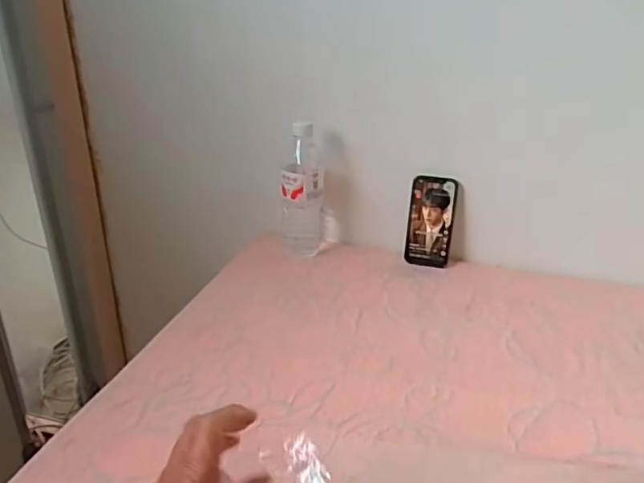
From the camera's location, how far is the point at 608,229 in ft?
3.23

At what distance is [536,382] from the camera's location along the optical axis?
2.122ft

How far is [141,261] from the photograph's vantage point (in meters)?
1.17

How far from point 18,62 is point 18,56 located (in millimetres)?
13

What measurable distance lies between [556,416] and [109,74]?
91.6 cm

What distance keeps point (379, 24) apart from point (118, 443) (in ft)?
2.90

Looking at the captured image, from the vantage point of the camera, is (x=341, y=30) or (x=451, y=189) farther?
(x=341, y=30)

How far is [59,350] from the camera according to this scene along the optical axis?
5.472 ft

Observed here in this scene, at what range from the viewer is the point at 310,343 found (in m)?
0.72

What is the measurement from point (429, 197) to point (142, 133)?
1.893ft

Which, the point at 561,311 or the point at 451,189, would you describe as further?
the point at 451,189

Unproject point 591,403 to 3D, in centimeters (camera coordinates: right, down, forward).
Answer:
(30.2, 18.1, 61.6)

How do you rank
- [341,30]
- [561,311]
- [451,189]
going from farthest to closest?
[341,30] → [451,189] → [561,311]

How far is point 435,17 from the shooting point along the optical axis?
107.5 centimetres

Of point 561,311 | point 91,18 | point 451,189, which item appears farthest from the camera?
point 91,18

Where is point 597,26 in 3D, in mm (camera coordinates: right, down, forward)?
(492, -383, 981)

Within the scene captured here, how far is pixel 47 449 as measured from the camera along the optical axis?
1.785 ft

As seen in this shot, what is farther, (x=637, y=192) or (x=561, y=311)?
(x=637, y=192)

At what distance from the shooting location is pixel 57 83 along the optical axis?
3.217 ft

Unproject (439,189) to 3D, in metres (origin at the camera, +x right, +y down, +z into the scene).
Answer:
(0.188, -0.083, 0.882)

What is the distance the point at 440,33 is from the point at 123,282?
0.83 metres

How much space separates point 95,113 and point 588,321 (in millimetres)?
907

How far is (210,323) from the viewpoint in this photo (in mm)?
733
